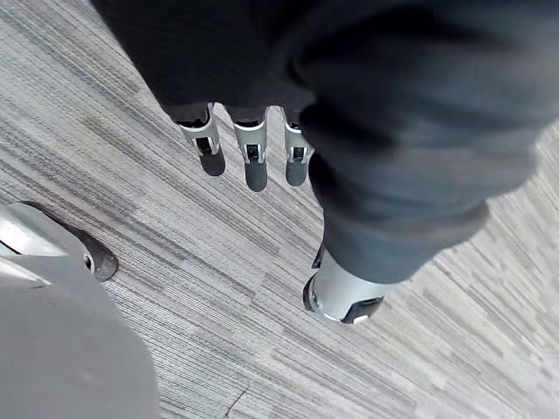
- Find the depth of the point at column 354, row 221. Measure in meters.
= 0.074
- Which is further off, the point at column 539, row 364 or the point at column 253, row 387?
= point at column 539, row 364
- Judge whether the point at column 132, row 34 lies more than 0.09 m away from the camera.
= no
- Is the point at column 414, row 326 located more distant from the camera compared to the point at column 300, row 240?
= yes
